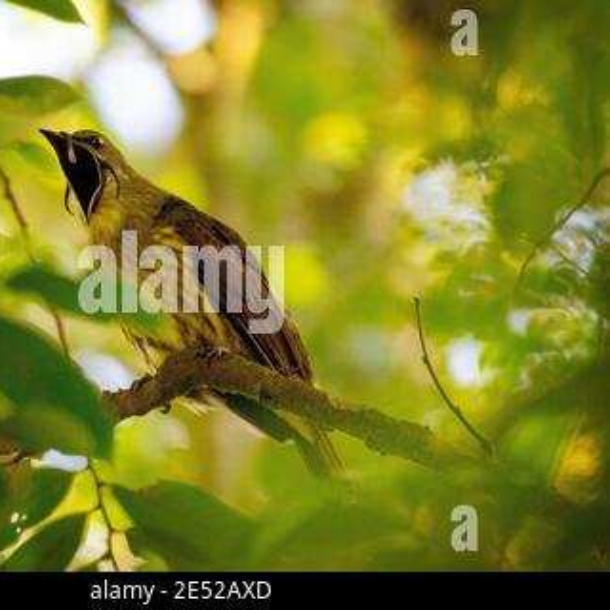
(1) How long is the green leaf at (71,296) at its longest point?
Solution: Around 8.5 centimeters.
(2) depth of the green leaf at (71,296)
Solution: Around 116.0 centimeters.
